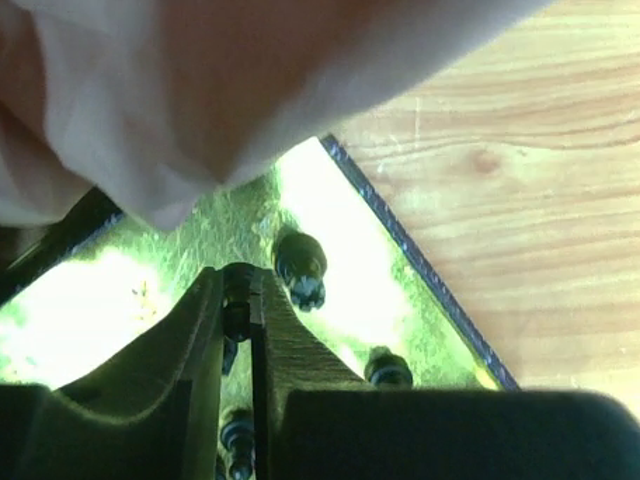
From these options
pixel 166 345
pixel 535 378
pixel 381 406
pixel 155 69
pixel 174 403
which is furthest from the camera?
pixel 535 378

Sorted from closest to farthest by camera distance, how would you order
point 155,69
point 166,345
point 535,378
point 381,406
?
1. point 381,406
2. point 166,345
3. point 155,69
4. point 535,378

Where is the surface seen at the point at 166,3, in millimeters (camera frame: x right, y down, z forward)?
(-40, -61, 149)

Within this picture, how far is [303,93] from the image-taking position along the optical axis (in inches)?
6.14

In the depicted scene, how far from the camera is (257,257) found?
199 millimetres

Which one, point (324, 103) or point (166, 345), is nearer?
point (166, 345)

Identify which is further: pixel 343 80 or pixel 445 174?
pixel 445 174

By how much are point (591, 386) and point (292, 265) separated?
128 mm

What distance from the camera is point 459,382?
0.745 ft

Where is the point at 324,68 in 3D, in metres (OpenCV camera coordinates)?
(0.001, -0.045, 0.156)

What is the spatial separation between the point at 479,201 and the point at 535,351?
0.206ft

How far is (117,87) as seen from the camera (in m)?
0.149

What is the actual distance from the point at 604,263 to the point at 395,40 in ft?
0.379

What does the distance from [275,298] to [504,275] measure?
0.120m

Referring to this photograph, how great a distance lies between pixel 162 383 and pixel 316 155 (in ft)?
0.401

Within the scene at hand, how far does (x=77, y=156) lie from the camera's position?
0.477 ft

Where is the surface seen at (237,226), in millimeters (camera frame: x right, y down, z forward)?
(-27, -4, 194)

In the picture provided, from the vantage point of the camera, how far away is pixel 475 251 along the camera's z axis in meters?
0.211

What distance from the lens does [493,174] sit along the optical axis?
0.665ft

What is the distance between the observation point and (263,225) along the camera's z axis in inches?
7.68

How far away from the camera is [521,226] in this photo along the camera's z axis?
210mm

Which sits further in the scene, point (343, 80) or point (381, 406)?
point (343, 80)
